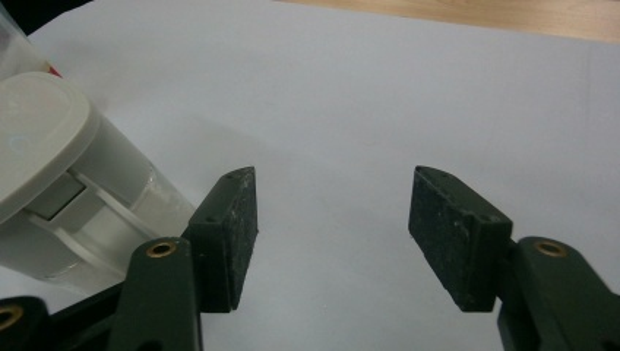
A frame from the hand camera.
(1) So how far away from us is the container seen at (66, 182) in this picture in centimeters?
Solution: 11.2
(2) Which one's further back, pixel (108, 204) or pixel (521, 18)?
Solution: pixel (521, 18)
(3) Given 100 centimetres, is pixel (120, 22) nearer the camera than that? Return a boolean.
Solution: true
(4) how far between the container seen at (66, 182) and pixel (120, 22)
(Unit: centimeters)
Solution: 44.7
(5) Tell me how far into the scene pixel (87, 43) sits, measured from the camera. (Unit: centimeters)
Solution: 43.5
